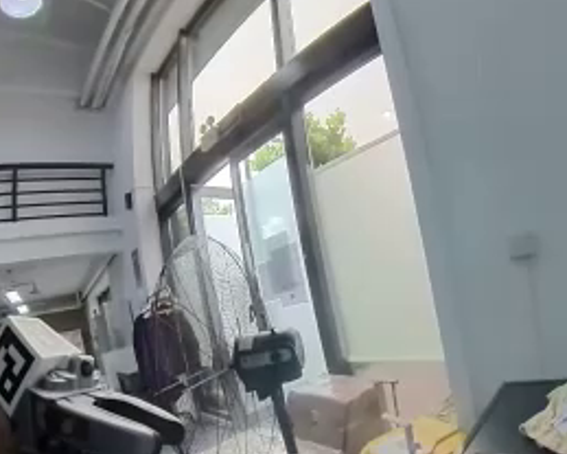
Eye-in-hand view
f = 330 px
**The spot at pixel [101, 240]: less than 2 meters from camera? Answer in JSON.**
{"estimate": false}

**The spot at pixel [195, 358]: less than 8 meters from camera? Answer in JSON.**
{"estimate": true}

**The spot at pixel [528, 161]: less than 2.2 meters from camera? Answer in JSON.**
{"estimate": true}

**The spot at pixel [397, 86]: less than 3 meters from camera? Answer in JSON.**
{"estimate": true}

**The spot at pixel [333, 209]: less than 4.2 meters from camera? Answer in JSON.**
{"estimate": true}

